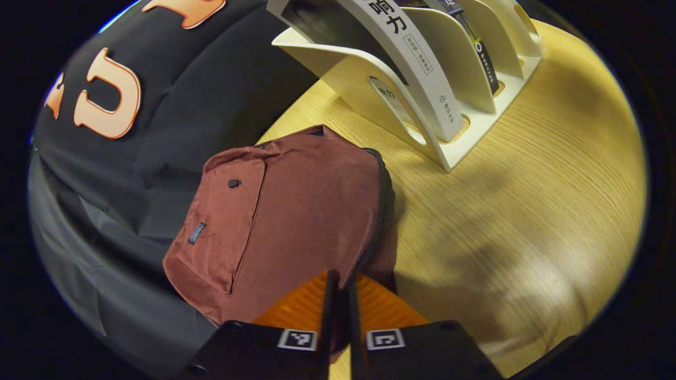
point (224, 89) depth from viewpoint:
17.1 in
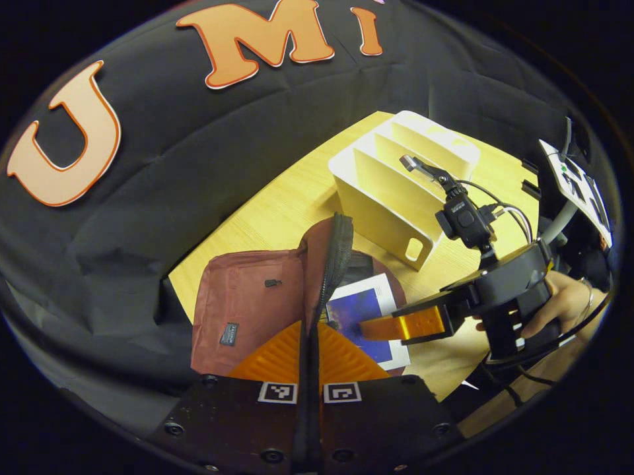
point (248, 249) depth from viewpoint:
21.7 in
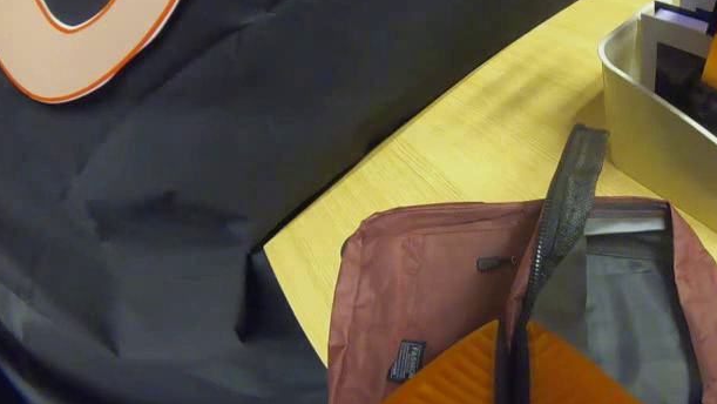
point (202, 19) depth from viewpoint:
12.5 in
